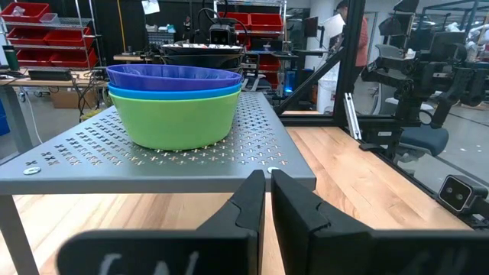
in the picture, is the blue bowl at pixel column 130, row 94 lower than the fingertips no
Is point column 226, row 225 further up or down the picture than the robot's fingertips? down
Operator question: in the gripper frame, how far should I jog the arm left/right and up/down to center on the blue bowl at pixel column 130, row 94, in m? left 0.095 metres and up 0.026 metres
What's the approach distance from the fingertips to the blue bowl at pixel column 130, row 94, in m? 0.082 metres
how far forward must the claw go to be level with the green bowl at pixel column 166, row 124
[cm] 8.7 centimetres
